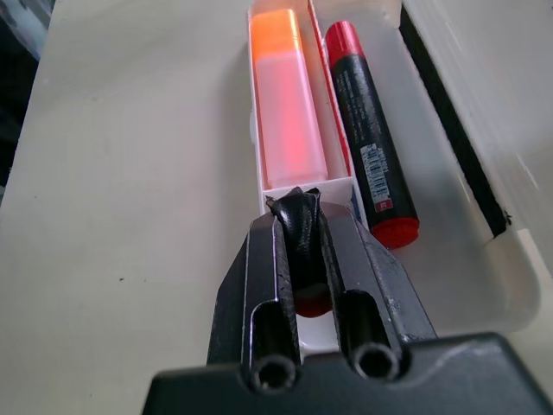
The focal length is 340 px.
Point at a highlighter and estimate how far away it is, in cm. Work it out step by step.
Position in the image: (284, 111)
Endpoints: (256, 100), (311, 92)
Apparent span = sqrt((311 - 256)^2 + (100 - 92)^2) = 56 px
Physical span: about 2.5 cm
Depth = focal length * physical span / apparent span = 340 * 2.5 / 56 = 15.2 cm
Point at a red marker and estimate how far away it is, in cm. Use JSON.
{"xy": [368, 146], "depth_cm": 13.5}
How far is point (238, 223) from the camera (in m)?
0.145
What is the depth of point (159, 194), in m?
0.159
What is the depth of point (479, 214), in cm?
13.4
